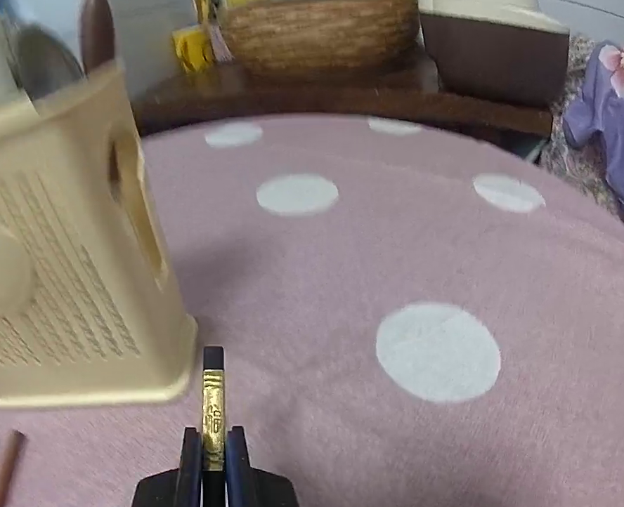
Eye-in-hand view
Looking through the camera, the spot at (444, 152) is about 43 centimetres away.
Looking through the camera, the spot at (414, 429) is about 18 centimetres away.
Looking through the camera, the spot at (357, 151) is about 44 centimetres away.
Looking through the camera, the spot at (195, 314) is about 26 centimetres away.
